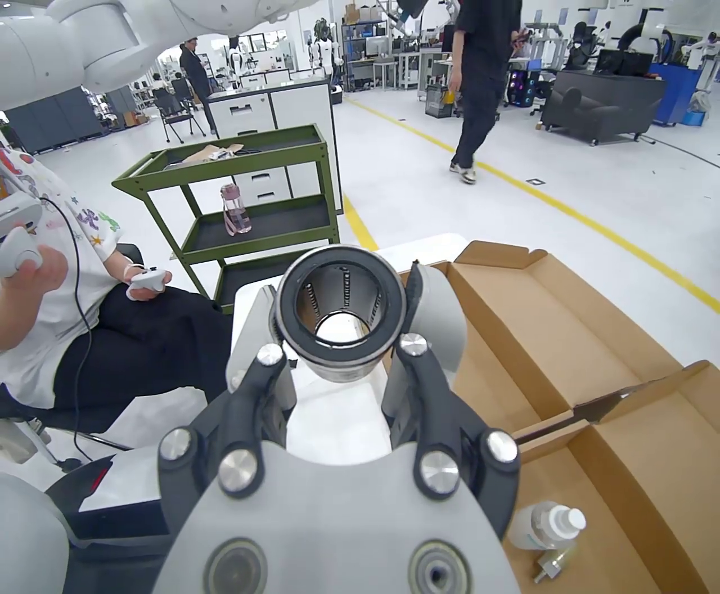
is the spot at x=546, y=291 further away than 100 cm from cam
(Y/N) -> N
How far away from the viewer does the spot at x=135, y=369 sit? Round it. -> Approximately 58 cm
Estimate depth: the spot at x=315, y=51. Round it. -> Approximately 469 cm
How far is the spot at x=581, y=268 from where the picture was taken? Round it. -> Approximately 133 cm
